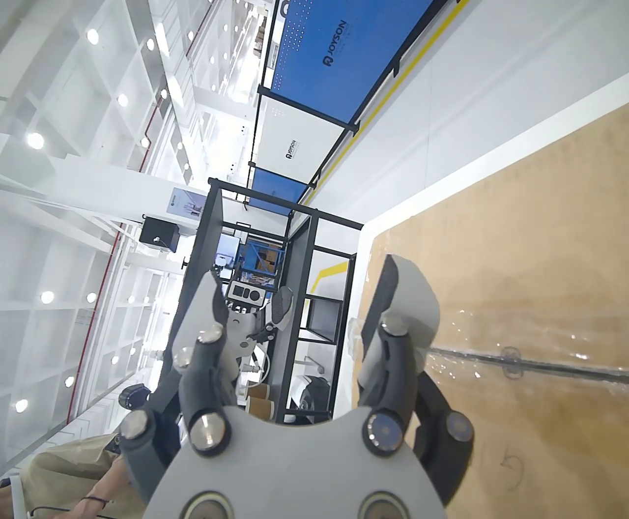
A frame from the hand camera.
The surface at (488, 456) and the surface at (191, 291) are 70 cm apart.
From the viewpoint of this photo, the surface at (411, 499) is 5 cm away.
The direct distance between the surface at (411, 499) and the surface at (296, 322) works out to 70 cm.
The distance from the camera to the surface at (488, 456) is 11 cm.
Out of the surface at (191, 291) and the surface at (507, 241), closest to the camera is the surface at (507, 241).
